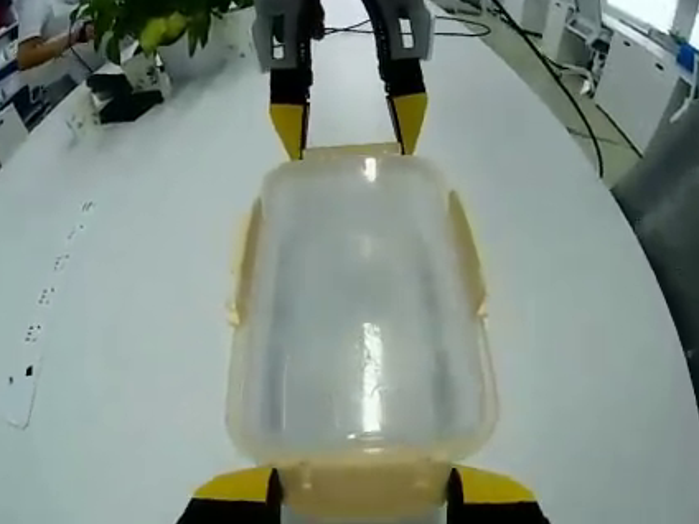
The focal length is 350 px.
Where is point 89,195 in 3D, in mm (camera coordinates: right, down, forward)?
(-328, -97, 348)

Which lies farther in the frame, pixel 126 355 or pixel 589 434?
pixel 126 355

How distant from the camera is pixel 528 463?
0.159 meters

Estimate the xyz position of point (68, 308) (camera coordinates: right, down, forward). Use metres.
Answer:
(-0.262, 0.032, 0.244)

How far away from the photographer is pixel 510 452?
0.540ft

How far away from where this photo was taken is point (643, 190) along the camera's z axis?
0.904ft

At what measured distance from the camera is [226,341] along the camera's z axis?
0.218 m

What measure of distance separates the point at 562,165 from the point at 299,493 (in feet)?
1.287

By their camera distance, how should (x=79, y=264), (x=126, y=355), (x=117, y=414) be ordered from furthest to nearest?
(x=79, y=264)
(x=126, y=355)
(x=117, y=414)

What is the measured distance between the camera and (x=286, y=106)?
0.192 m

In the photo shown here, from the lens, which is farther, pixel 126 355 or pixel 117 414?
pixel 126 355

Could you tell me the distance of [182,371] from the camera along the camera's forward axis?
0.206m

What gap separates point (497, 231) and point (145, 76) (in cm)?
65.4

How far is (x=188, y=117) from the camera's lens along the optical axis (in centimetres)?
43.0

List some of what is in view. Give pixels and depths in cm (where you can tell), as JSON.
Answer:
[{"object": "white table", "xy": [91, 330], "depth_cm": 22.9}, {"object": "clear plastic food container", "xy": [363, 313]}, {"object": "black cable", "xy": [567, 93]}, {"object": "pale yellow latch", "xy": [366, 490], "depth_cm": 9.9}]

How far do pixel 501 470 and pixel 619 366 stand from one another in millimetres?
122

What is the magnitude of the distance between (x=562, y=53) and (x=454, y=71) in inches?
123.96

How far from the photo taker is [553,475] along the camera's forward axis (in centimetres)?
15.2
